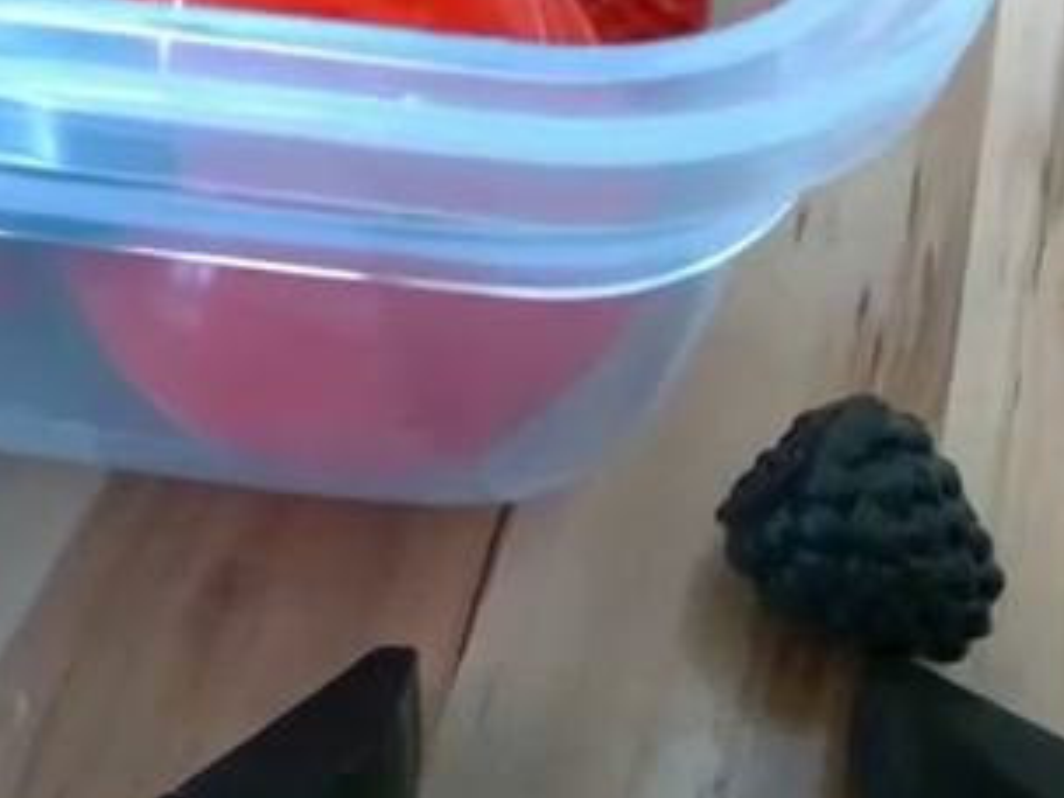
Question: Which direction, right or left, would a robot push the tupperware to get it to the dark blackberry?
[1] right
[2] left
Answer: 1

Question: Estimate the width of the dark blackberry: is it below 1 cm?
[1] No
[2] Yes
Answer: 1

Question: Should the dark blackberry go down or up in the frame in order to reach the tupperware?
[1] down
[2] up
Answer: 2

